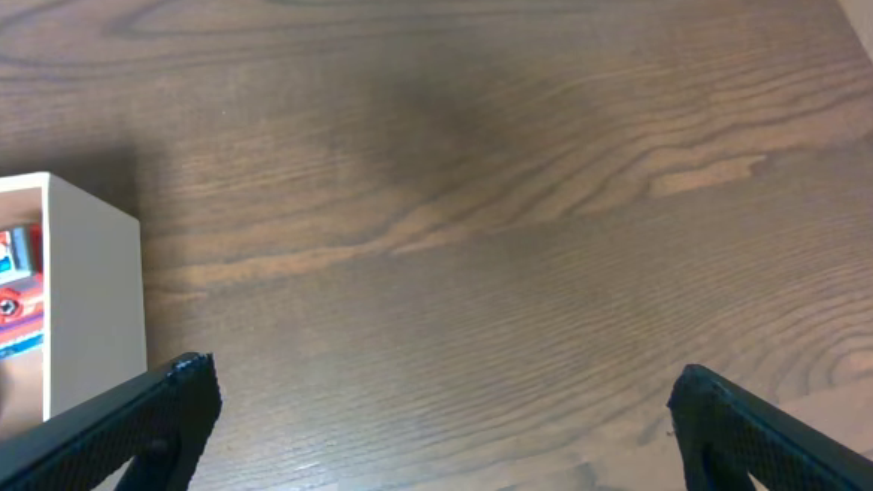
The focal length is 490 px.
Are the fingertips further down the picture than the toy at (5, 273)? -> Yes.
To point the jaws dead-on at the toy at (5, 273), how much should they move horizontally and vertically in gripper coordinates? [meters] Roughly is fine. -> Move the gripper 0.25 m left and 0.07 m down.
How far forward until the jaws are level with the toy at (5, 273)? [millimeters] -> 159 mm forward.
